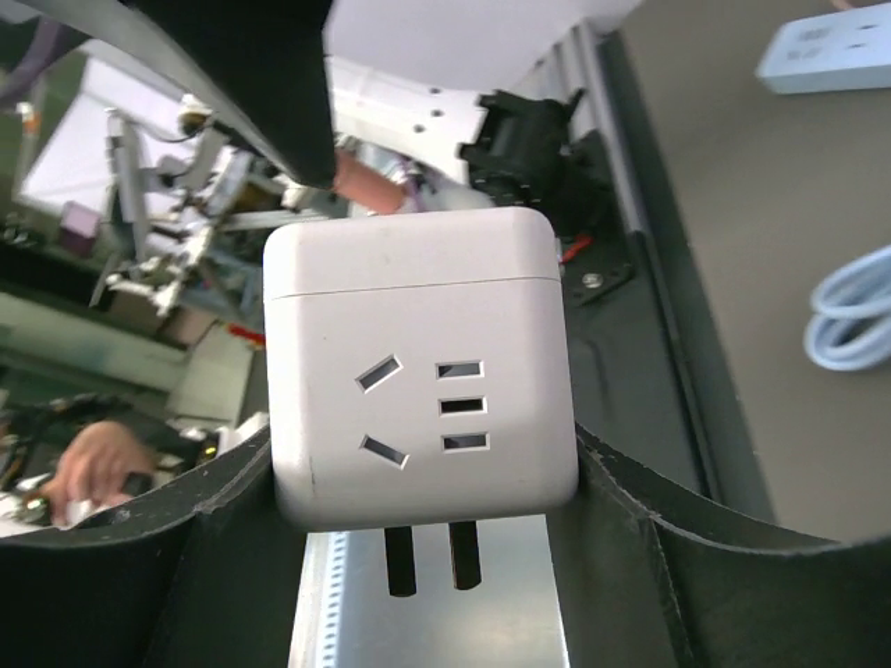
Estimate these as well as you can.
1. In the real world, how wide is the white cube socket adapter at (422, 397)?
5.4 centimeters
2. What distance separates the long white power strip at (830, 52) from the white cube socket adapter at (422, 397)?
41.9 centimeters
